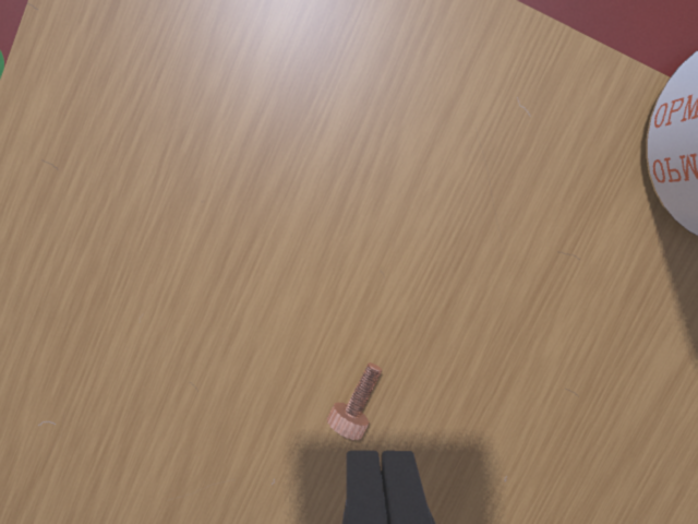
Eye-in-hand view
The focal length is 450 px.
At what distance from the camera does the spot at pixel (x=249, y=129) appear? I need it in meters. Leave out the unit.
0.158
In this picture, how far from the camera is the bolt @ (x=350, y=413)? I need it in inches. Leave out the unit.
6.4
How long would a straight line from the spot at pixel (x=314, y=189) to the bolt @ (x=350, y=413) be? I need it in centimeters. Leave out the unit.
8.1
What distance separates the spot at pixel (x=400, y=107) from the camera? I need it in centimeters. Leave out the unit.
15.9
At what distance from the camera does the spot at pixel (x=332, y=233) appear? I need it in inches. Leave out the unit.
6.4
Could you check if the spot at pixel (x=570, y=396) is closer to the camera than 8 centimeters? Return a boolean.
False
